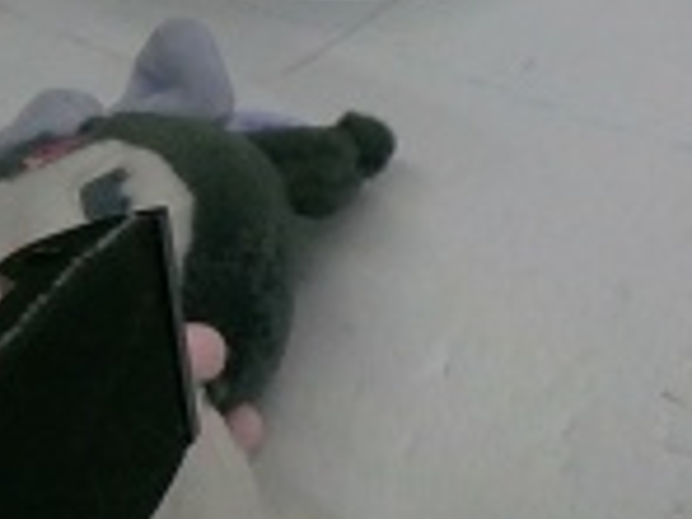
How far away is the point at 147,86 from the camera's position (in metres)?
0.21

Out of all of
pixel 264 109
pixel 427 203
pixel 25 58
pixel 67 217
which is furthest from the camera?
pixel 25 58

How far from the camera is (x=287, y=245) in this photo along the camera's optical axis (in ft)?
0.63

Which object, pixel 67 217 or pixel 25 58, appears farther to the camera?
pixel 25 58

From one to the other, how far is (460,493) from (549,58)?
5.11 inches

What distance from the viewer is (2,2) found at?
0.34 metres

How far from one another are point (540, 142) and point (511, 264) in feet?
0.13

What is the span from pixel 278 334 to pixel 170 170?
3.4 cm

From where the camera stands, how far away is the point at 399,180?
0.790ft

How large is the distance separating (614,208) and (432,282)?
4.4 centimetres

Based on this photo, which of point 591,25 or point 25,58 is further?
point 25,58

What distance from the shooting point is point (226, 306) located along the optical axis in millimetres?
176

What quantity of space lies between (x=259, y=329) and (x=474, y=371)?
0.04 m

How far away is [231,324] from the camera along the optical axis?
0.18m

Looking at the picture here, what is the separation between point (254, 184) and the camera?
18.7 centimetres

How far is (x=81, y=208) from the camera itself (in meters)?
0.17

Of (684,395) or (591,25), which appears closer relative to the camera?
(684,395)

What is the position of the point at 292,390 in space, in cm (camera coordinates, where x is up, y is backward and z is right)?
(-2.5, -20.4, -0.9)

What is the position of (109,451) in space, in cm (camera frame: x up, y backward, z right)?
(-1.4, -8.3, -1.7)

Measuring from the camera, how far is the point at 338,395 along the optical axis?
20.1 centimetres

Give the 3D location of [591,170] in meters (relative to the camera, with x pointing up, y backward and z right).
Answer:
(0.020, -0.229, 0.057)

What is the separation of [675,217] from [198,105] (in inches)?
3.97

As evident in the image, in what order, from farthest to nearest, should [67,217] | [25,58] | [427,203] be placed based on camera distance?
[25,58] > [427,203] > [67,217]
